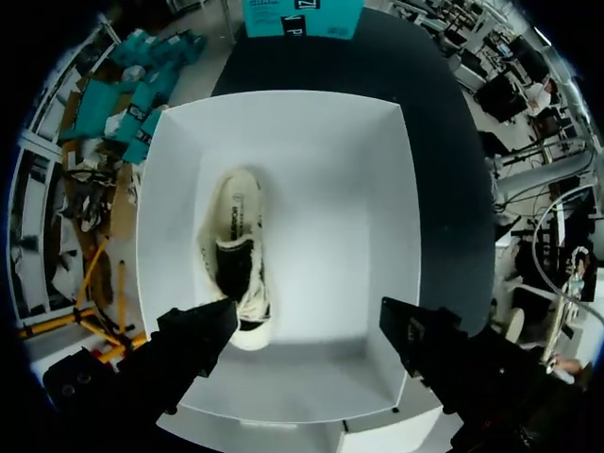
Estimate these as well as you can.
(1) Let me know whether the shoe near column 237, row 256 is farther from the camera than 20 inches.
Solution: No.
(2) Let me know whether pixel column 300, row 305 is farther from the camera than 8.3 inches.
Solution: Yes.
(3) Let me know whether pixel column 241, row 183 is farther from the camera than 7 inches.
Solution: Yes.
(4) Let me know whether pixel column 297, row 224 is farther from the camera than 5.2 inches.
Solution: Yes.
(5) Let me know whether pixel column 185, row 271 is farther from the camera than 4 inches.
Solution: Yes.
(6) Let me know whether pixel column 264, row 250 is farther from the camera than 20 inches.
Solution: No.
